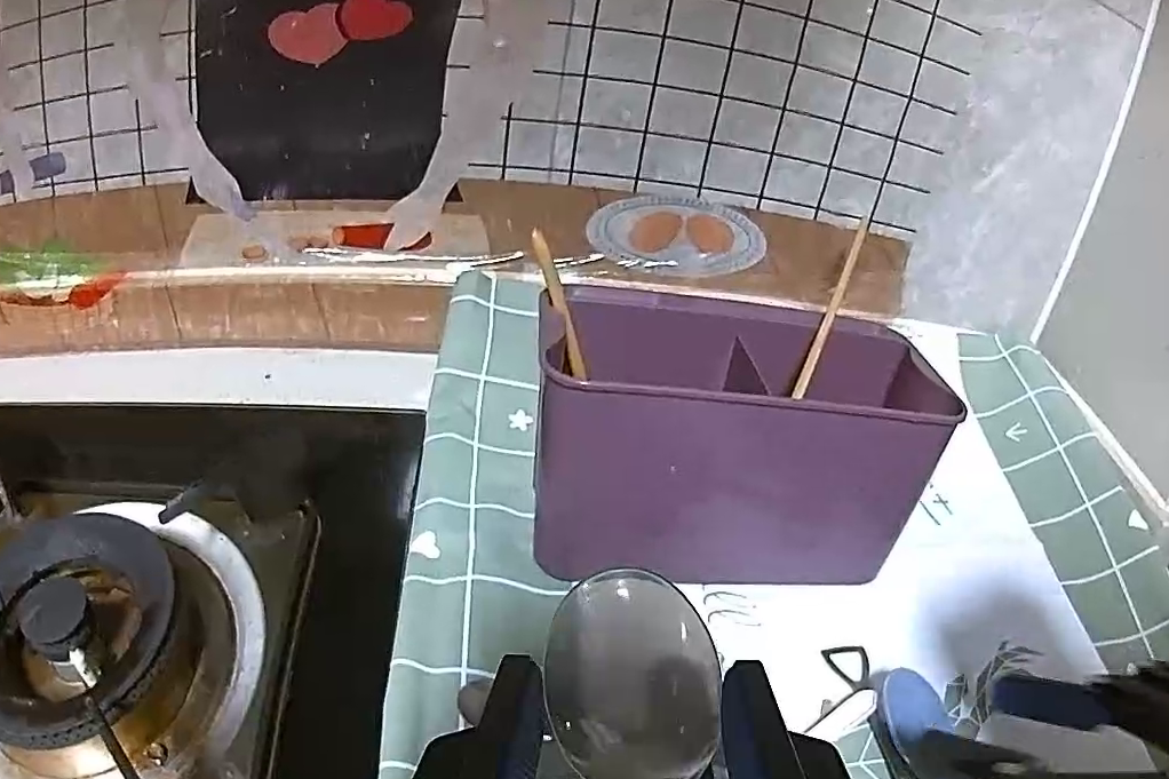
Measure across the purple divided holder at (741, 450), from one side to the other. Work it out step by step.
Actual span ~ 13.8 cm
Edge pixels: (743, 585), (756, 303)
Span in the image = sqrt((756 - 743)**2 + (585 - 303)**2) = 282 px
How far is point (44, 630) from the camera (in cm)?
20.1
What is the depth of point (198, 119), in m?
0.327
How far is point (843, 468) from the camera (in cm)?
29.5
